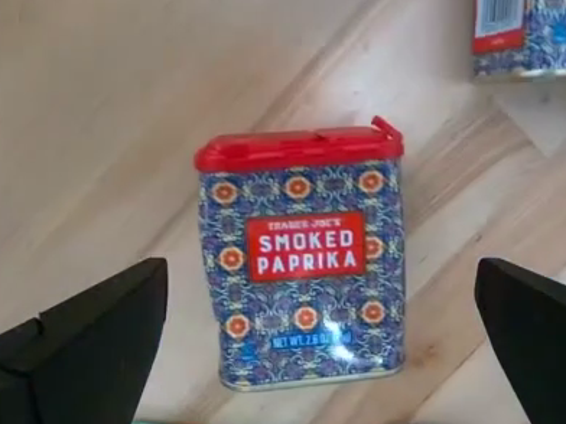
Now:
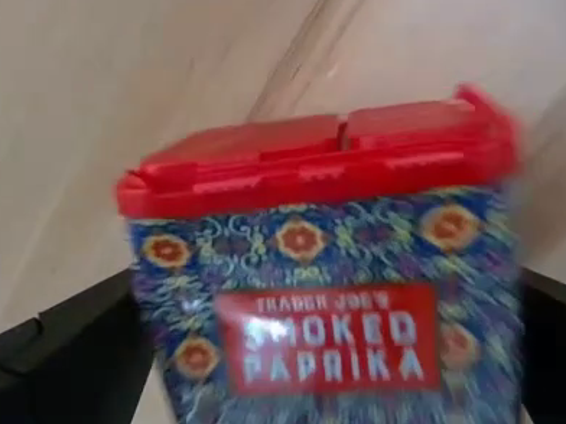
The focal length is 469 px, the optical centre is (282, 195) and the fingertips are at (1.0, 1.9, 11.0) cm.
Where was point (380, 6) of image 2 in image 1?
[334, 82]
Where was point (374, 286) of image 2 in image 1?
[332, 214]
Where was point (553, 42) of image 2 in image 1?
[425, 111]
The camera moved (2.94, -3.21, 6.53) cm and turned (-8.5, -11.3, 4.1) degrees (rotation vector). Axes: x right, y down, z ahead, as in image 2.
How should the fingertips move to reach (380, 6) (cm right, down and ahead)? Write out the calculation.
Match in image 1: (334, 82)
Lens distortion: small
With the camera's turn undone = (334, 82) rotated by (8.5, 11.3, -4.1) degrees = (425, -9)
Disparity in x = 425 - 380 = 45 px
Pixels from centre = 425 - 282 = 143 px
Depth = (focal length * move right - pixels from centre * move ahead) / disparity = (469 * 2.94 - 143 * 6.53) / 45 = (1378.86 - 933.79) / 45 = 445.07 / 45 = 9.9 cm
Right of the camera = (x - centre x) * depth / focal length = (380 - 282) * 9.9 / 469 = 2.1 cm
Down from the camera = (y - centre y) * depth / focal length = (6 - 195) * 9.9 / 469 = -4.0 cm
From the fingertips = (right, down, depth) - fingertips = (2.1, -4.0, 9.9) - (1.0, 1.9, 11.0) = (1.1, -5.9, -1.1) cm
Would the fingertips close on that exact spot? no
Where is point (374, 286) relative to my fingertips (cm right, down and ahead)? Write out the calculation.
Match in image 1: (332, 214)
Lens distortion: small
With the camera's turn undone = (332, 214) rotated by (8.5, 11.3, -4.1) degrees = (428, 136)
Disparity in y = 136 - 286 = -150 px
Pixels from centre = 136 - 195 = -59 px
Depth = (focal length * move down - pixels from centre * move ahead) / disparity = (469 * (-3.21) - (-59) * 6.53) / (-150) = (-1505.49 - (-385.27)) / (-150) = -1120.22 / (-150) = 7.5 cm
Right of the camera = (x - centre x) * depth / focal length = (374 - 282) * 7.5 / 469 = 1.5 cm
Down from the camera = (y - centre y) * depth / focal length = (286 - 195) * 7.5 / 469 = 1.5 cm
From the fingertips = (right, down, depth) - fingertips = (1.5, 1.5, 7.5) - (1.0, 1.9, 11.0) = (0.5, -0.4, -3.5) cm
Would the fingertips close on that exact spot? maybe
